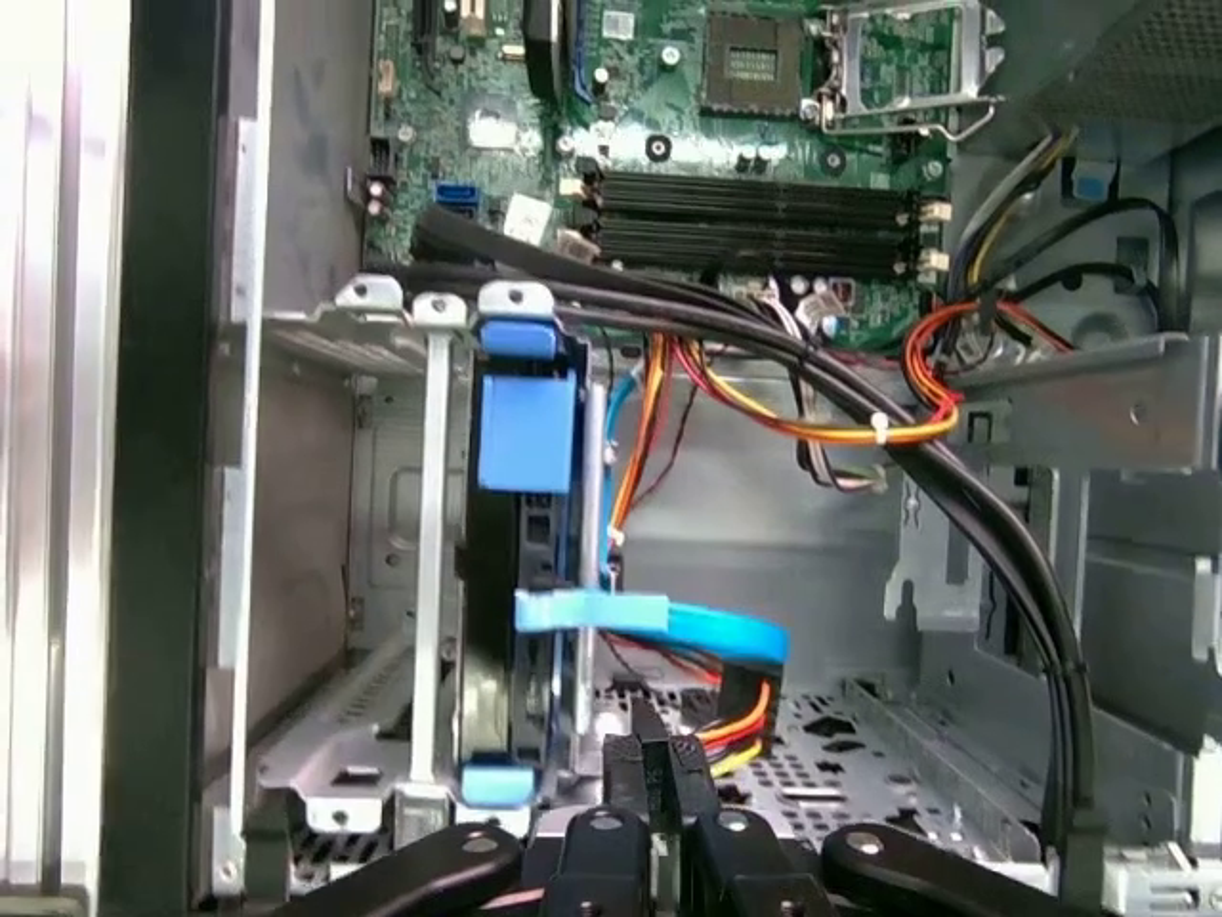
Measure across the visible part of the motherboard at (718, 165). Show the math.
Physical span: about 24.1 cm
Edge pixels: (370, 150), (946, 176)
Span in the image = sqrt((946 - 370)^2 + (176 - 150)^2) = 577 px
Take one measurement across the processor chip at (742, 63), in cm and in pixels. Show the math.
Physical span: about 4.1 cm
Edge pixels: (704, 61), (801, 68)
Span in the image = sqrt((801 - 704)^2 + (68 - 61)^2) = 97 px
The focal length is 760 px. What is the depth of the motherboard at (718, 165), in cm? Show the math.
Depth = focal length * physical span / span in the image = 760 * 24.1 / 577 = 31.7 cm
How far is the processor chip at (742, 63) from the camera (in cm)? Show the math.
Depth = focal length * physical span / span in the image = 760 * 4.1 / 97 = 32.1 cm
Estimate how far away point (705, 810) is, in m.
0.116
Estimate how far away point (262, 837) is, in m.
0.166
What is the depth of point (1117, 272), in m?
0.331
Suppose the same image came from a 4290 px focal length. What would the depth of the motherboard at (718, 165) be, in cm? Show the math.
Depth = focal length * physical span / span in the image = 4290 * 24.1 / 577 = 179.2 cm
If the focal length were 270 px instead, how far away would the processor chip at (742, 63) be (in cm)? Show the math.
Depth = focal length * physical span / span in the image = 270 * 4.1 / 97 = 11.4 cm
